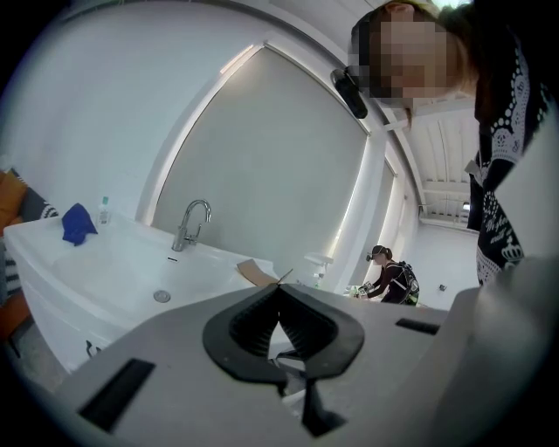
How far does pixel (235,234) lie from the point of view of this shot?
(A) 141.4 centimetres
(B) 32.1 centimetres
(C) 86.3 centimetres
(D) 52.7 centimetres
(C)

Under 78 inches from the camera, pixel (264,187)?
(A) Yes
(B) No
(A)

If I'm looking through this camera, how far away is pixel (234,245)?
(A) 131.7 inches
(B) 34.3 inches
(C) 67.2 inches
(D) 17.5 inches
(B)

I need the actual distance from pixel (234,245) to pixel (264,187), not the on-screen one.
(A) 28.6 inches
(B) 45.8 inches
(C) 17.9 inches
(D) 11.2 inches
(C)

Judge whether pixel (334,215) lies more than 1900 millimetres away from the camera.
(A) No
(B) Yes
(A)

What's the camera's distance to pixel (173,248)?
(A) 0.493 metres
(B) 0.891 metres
(A)

